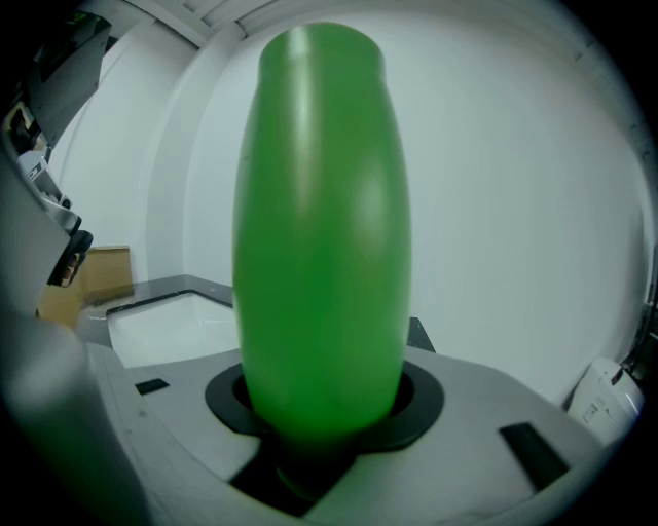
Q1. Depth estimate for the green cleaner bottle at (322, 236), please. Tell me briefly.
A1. The depth is 1.6 in.

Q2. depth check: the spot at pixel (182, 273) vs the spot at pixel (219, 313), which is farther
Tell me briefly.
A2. The spot at pixel (182, 273) is further.

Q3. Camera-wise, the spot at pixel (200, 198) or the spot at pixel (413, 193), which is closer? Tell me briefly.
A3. The spot at pixel (413, 193), it seems.

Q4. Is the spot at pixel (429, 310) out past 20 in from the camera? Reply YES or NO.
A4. NO

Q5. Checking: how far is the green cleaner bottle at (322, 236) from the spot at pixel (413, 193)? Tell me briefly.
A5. Close to 15.5 in.

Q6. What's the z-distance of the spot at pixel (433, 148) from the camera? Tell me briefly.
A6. The depth is 11.8 in.

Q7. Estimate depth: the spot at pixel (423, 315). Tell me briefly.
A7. 13.6 in, roughly.

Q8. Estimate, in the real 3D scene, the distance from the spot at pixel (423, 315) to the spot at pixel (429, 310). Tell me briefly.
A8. About 0.8 in.

